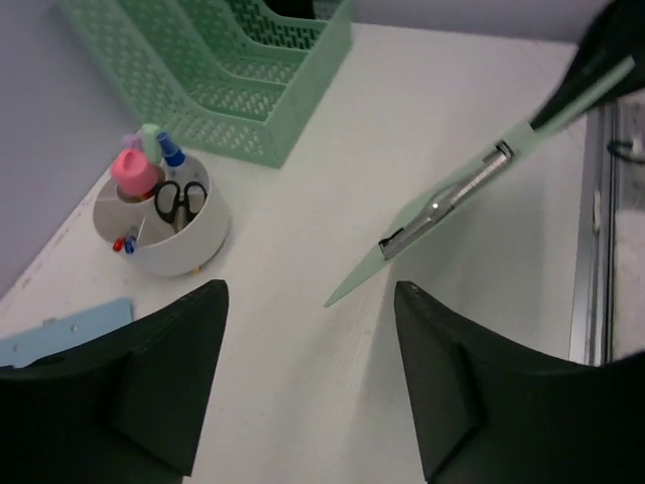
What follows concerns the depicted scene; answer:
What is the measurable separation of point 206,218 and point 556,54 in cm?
63.3

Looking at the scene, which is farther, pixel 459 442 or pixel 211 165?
pixel 211 165

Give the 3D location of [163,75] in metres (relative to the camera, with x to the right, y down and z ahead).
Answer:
(-0.213, -0.227, 0.515)

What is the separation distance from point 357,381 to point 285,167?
1.079 feet

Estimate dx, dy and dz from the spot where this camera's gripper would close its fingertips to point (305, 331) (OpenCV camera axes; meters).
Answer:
(-0.017, 0.081, 0.308)

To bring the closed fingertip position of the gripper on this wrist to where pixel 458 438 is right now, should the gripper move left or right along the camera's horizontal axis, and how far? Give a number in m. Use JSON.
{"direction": "right", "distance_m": 0.033}

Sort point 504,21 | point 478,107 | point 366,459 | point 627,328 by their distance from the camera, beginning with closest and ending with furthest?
point 366,459 → point 627,328 → point 478,107 → point 504,21

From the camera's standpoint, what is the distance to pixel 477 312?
0.445 meters

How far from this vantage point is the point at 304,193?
564 mm

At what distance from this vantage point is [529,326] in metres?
0.430

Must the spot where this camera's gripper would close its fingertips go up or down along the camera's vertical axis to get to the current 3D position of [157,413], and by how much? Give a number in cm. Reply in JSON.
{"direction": "down", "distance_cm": 2.2}

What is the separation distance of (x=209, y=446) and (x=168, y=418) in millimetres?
361

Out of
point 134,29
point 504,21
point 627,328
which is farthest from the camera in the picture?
point 504,21

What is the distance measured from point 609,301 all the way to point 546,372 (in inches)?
18.44

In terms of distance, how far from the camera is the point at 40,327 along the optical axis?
1.619 ft

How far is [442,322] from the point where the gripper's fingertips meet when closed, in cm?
6.1

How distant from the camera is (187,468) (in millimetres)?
110

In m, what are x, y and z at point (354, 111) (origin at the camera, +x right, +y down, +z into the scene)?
(0.047, -0.221, 0.640)

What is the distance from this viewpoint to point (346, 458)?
38.5 cm

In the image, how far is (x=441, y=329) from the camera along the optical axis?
0.095 m

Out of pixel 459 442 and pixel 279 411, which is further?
pixel 279 411

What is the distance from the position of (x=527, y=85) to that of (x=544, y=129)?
1.652ft

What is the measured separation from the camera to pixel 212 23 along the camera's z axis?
0.615m

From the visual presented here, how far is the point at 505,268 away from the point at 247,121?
379mm

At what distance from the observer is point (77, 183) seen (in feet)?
1.951

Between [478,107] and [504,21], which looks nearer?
[478,107]

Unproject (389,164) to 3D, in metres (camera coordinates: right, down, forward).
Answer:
(0.093, -0.119, 0.572)
